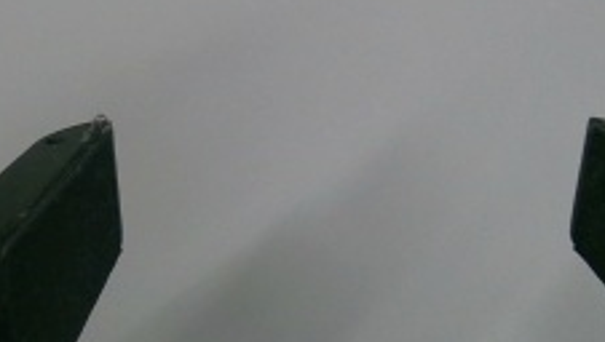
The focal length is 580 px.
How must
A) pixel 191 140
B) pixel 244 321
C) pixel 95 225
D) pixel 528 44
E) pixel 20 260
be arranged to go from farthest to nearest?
1. pixel 528 44
2. pixel 191 140
3. pixel 244 321
4. pixel 95 225
5. pixel 20 260

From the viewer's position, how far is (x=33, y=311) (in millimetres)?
70

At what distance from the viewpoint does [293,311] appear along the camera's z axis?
0.454 ft

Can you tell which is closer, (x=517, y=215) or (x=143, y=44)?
(x=517, y=215)

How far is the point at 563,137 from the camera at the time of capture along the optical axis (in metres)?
0.166

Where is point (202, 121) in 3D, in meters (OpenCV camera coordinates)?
(-0.029, -0.014, 0.163)

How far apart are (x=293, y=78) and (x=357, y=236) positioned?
0.173 ft

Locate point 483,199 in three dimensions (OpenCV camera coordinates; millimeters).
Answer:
(47, 7, 155)

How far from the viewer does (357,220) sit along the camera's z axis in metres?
0.150

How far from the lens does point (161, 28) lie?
18.0 cm

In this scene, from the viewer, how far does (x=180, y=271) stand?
0.465 feet

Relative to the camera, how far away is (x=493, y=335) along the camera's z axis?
13.8 cm

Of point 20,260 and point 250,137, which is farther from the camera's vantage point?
point 250,137

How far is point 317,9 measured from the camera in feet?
0.613

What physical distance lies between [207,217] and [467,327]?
0.067 meters

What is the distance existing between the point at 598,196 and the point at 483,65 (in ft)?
0.295

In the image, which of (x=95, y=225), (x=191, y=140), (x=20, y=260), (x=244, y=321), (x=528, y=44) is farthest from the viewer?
(x=528, y=44)

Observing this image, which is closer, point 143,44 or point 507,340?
point 507,340

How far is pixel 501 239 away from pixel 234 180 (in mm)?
70

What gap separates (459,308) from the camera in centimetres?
14.0

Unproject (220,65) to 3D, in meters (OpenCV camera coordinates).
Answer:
(-0.025, -0.032, 0.173)

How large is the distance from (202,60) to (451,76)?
76mm

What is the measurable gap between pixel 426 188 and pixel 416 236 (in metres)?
0.014
